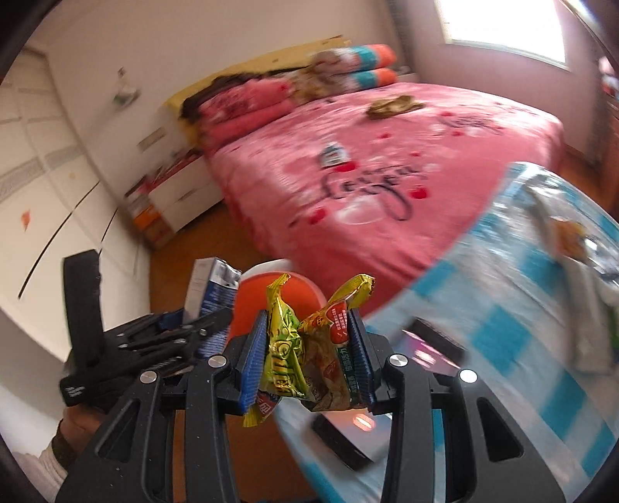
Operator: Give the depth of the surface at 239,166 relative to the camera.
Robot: 100.9cm
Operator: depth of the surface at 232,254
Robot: 135.0cm
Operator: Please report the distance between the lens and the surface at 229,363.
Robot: 7.6cm
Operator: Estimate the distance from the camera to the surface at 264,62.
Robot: 156.7cm
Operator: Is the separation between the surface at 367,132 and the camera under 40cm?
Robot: Nope
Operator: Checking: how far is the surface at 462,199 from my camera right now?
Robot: 42.9cm
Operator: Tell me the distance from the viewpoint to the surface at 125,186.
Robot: 156.2cm
